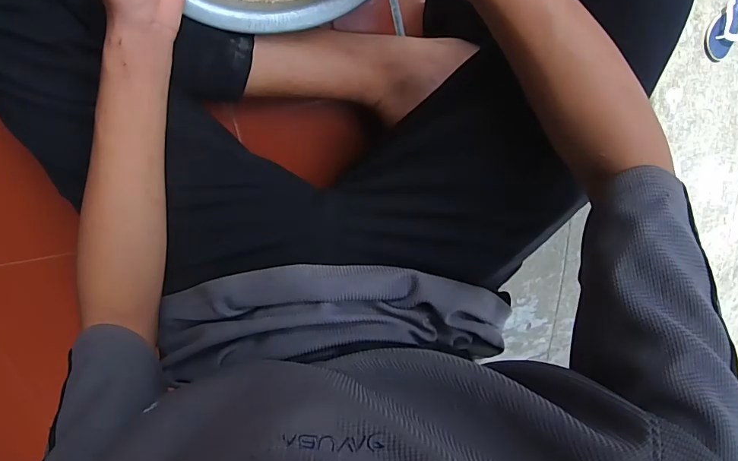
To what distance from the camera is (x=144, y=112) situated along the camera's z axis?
1.048 ft

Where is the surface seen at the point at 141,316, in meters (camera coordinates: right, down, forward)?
(-0.191, 0.079, 0.365)

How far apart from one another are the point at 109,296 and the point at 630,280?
375 mm

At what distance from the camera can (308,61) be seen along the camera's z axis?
0.423m

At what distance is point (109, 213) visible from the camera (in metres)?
0.327

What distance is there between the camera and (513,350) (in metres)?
1.193

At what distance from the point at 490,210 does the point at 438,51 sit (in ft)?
0.602

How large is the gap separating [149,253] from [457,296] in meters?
0.270

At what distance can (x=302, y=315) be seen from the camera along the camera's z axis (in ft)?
1.285

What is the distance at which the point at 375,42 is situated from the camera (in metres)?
0.447

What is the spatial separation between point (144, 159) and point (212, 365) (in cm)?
19.6

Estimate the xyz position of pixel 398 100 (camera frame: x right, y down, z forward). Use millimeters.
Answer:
(32, -128, 455)

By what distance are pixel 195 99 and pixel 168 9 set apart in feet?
0.436

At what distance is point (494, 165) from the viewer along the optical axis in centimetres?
40.6

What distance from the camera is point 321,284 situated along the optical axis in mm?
399

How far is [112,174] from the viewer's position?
0.320 m

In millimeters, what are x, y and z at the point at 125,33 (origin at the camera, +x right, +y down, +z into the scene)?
(-174, -143, 284)
